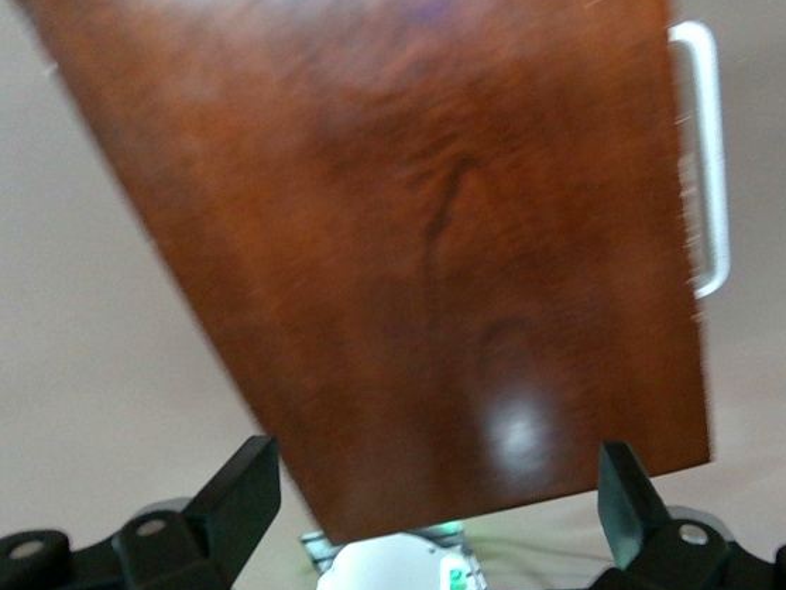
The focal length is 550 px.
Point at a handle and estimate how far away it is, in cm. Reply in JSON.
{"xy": [687, 33], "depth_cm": 42.2}
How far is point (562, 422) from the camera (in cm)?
32.4
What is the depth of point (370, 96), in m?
0.237
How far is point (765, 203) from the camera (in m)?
0.486
